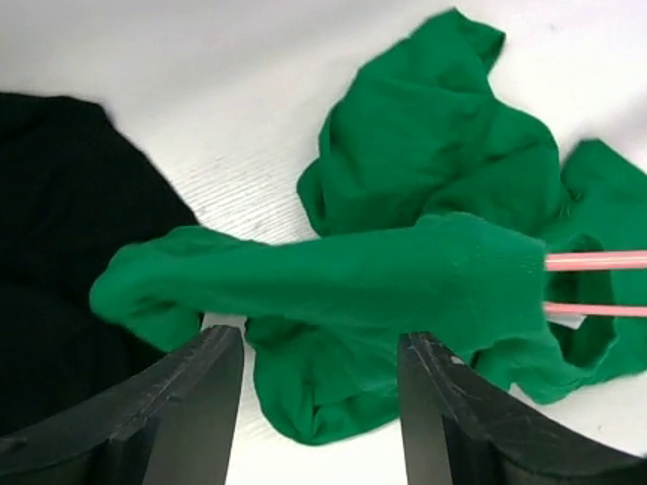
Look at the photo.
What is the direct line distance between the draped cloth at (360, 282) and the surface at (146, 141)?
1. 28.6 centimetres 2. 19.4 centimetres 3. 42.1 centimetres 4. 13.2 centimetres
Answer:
1. 28.6 centimetres
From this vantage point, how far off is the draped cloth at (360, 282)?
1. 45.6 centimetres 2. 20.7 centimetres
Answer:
2. 20.7 centimetres
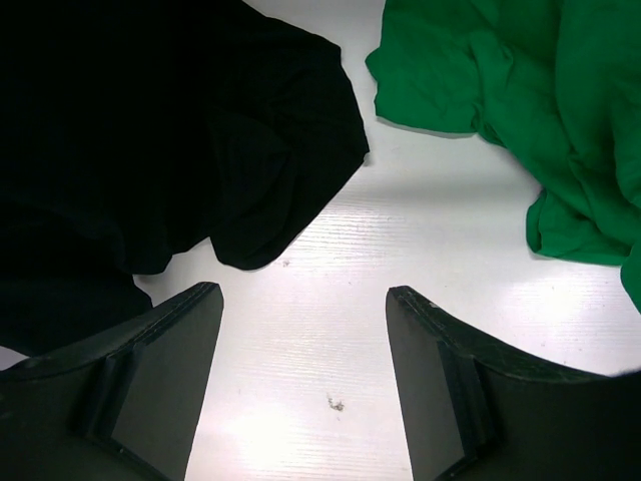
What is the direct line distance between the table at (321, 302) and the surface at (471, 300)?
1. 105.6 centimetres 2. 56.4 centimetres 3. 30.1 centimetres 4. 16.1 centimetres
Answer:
4. 16.1 centimetres
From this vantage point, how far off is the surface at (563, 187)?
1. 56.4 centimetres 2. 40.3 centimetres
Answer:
2. 40.3 centimetres
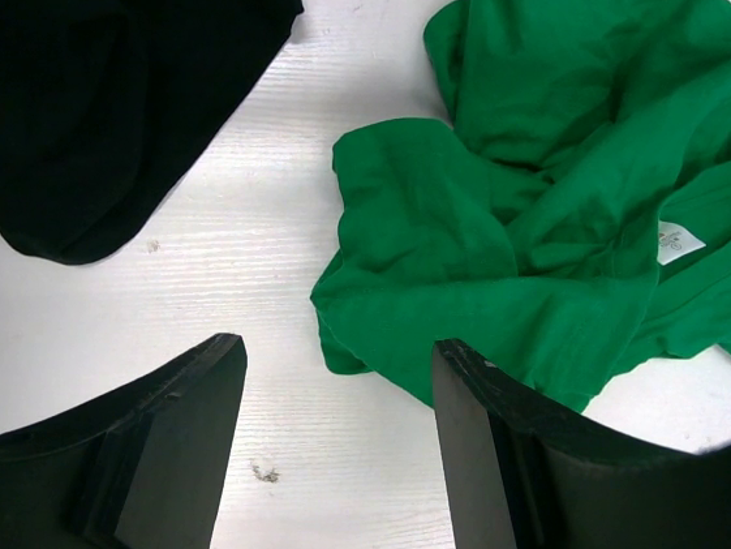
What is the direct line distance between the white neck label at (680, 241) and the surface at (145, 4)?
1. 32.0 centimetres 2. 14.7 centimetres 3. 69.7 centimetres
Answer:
1. 32.0 centimetres
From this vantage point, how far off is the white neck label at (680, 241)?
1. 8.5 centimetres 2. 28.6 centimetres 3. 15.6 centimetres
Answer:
2. 28.6 centimetres
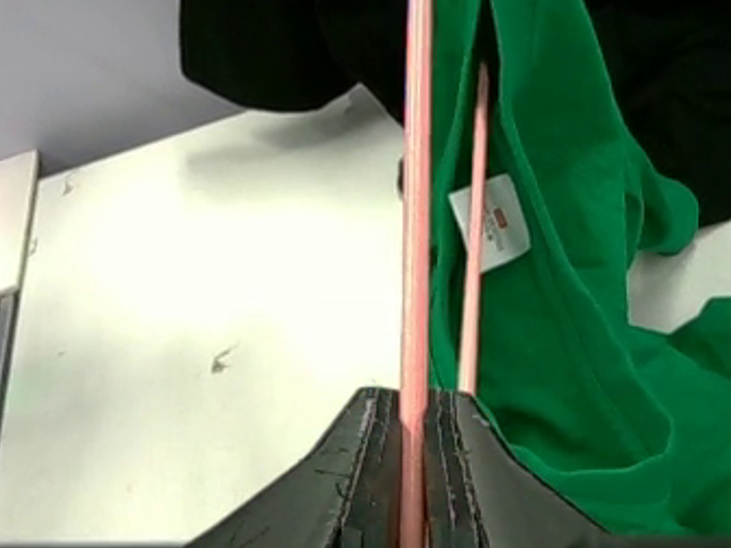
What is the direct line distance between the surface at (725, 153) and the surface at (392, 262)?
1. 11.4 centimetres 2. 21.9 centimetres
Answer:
2. 21.9 centimetres
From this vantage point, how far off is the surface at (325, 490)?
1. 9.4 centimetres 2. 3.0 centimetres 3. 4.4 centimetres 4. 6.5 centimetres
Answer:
1. 9.4 centimetres
